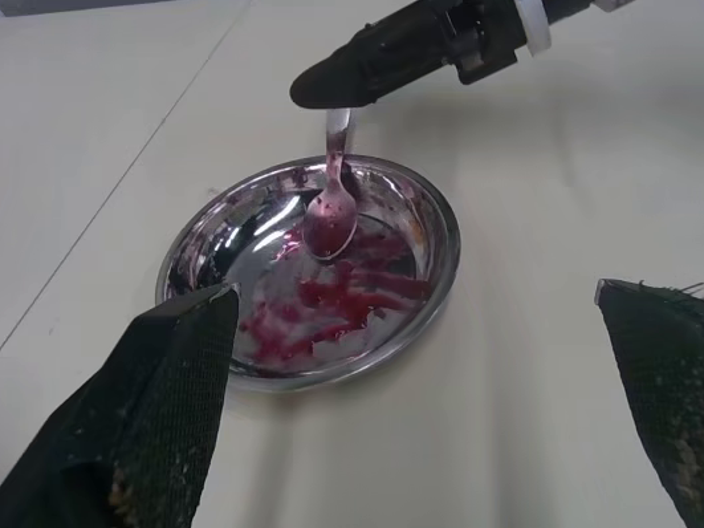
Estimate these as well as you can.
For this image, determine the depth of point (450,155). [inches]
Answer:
Around 11.8 in
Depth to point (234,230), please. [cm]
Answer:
Around 26.9 cm
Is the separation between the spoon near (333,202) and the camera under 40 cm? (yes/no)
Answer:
Yes
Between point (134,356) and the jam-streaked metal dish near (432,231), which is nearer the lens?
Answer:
Point (134,356)
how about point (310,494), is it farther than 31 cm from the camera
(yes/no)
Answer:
No
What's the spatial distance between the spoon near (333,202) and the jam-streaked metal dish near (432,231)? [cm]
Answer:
Around 5.6 cm
